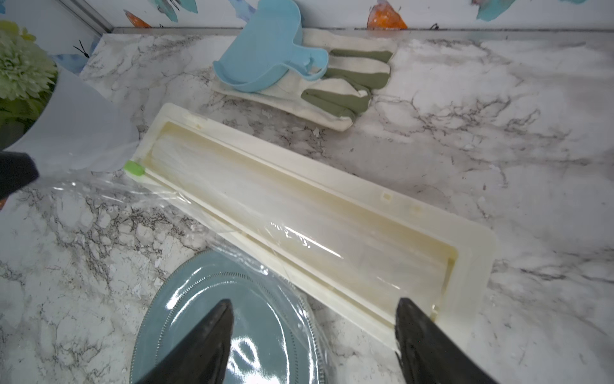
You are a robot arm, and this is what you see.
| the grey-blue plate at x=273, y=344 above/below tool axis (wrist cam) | Down by 14.5 cm |
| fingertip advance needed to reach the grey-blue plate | 7.0 cm |
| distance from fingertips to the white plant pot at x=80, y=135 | 37.3 cm |
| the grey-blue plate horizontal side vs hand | Left |
